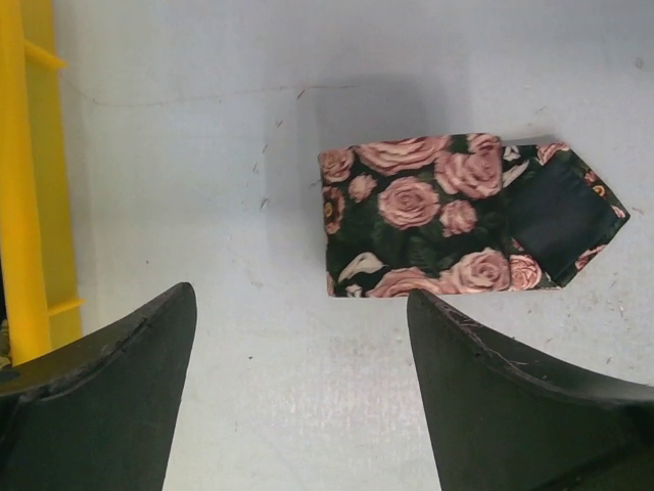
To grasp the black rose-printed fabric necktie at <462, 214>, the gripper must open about 63mm.
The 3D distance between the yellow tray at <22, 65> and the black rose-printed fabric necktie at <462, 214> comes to 194mm.
